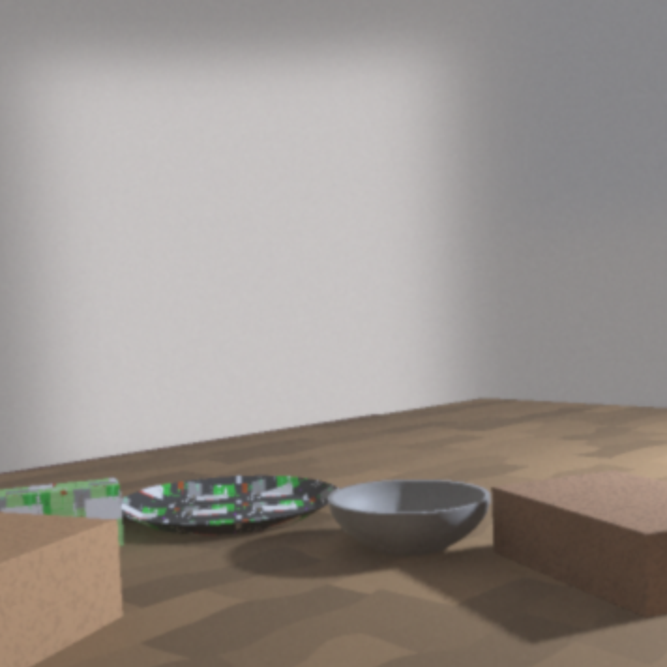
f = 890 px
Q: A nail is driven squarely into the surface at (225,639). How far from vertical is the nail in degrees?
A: 0
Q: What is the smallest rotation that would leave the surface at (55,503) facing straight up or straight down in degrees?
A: 89
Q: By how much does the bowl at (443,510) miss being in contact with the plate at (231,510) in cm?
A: 4.9
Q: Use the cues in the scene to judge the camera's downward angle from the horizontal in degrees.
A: 2
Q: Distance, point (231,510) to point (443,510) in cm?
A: 28.9
